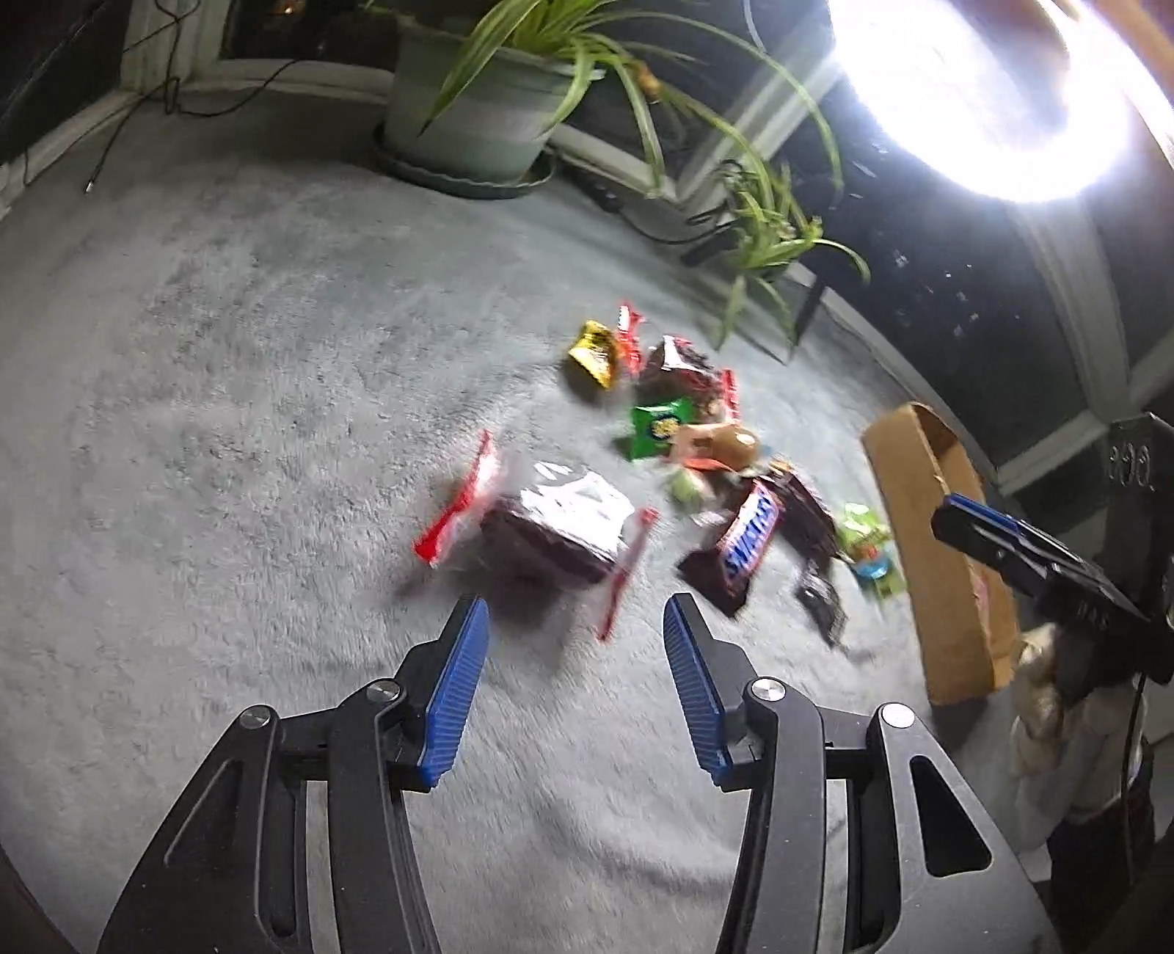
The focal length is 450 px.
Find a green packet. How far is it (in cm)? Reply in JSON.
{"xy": [654, 422], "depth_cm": 21.9}
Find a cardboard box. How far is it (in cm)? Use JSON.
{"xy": [943, 577], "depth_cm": 26.0}
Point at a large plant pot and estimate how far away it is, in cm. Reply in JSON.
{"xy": [491, 133], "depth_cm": 22.5}
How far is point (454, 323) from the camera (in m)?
0.21
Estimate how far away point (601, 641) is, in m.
0.17
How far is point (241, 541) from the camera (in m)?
0.12
